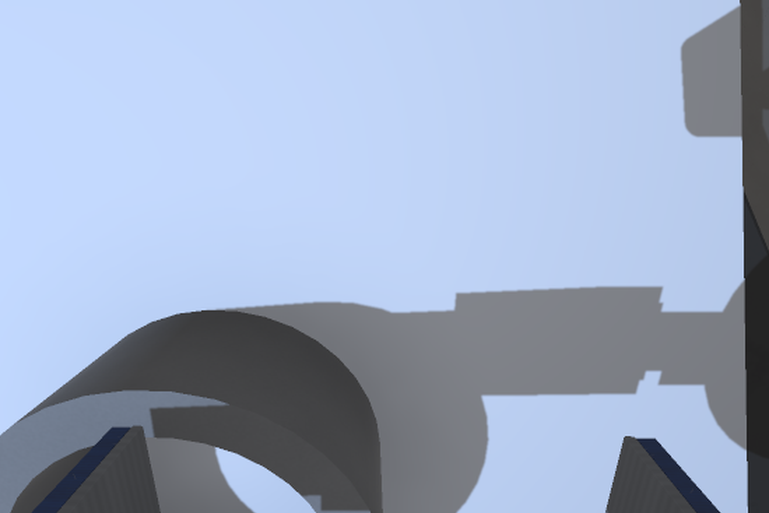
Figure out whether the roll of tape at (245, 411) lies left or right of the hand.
Left
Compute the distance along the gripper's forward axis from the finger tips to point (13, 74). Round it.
Approx. 0.05 metres
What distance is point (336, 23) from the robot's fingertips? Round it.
Approx. 0.11 metres
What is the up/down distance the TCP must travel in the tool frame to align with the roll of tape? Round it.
Up by 0.01 metres
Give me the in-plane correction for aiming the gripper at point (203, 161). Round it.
Left by 0.05 metres / up by 0.06 metres
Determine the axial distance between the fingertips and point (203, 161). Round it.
Approx. 0.05 metres
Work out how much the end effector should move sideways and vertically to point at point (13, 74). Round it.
Left by 0.09 metres / up by 0.08 metres
